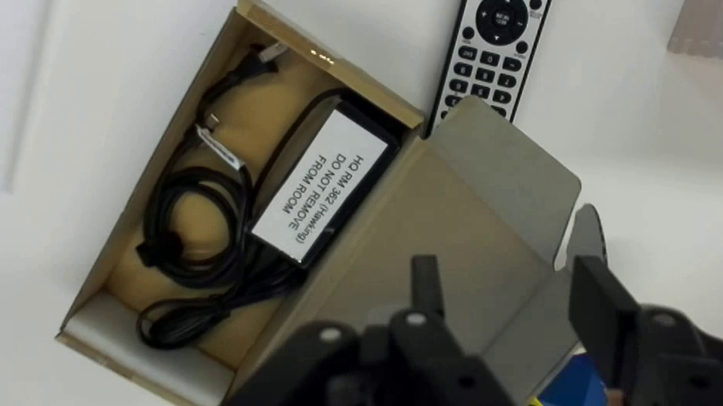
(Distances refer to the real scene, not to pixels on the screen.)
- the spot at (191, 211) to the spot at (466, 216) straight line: 19.0 centimetres
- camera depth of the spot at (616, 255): 38.3 centimetres
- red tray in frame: N
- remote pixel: (497, 35)
